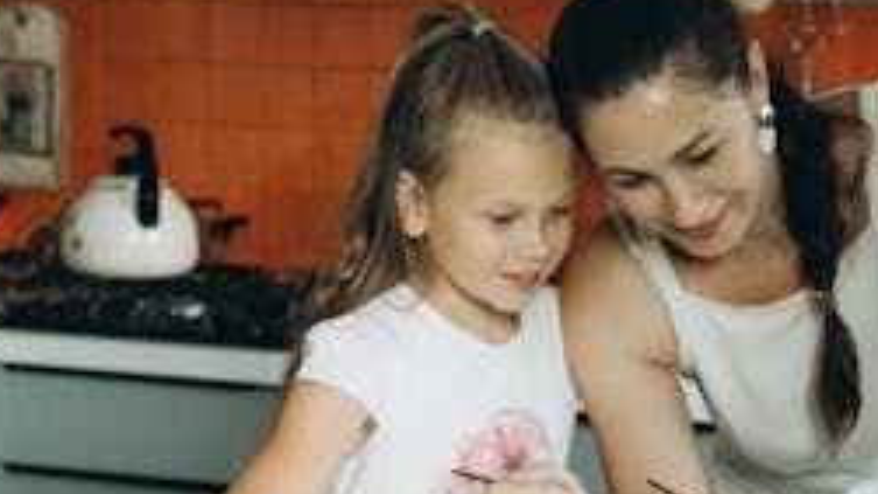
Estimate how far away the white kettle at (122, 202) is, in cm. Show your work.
Edges: (129, 124), (129, 281)
Real size ≈ 26.2 cm
Apparent size = 281 - 124 = 157 px
Focal length ≈ 2200 px
Depth = focal length * real size / apparent size = 2200 * 26.2 / 157 = 367.1 cm
